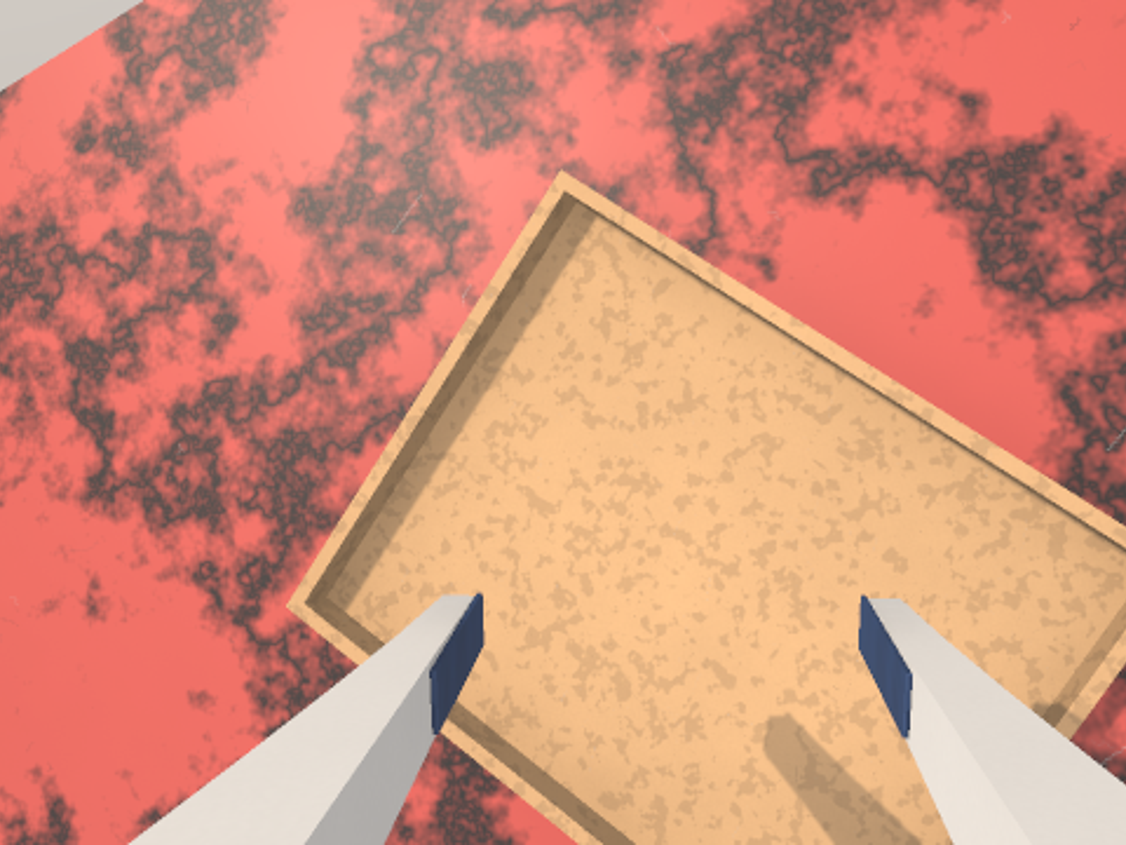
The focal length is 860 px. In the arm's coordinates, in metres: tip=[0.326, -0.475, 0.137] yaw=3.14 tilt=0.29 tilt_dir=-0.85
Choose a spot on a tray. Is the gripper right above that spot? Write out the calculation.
Tray: pixel (709, 552)
Where the gripper would land: (727, 565)
Offset right in the image ~ -0.005 m
Offset up in the image ~ 0.002 m
Image right, in the arm's axes = (cos(yaw), sin(yaw)) = (cos(3.14), sin(3.14)) = (-1.000, 0.002)
Image up, in the arm's axes = (-sin(yaw), cos(yaw)) = (-0.002, -1.000)
Move = offset right * image right + offset up * image up = -0.005 * (-1.000, 0.002) + 0.002 * (-0.002, -1.000) = (0.005, -0.002) m
New position = tip + move = (0.326, -0.475) + (0.005, -0.002) = (0.331, -0.477) m
Length of the move = sqrt(0.005**2 + (-0.002)**2) = 0.005 m
Lined up (within 0.02 m)? 0.005 < 0.02, so yes
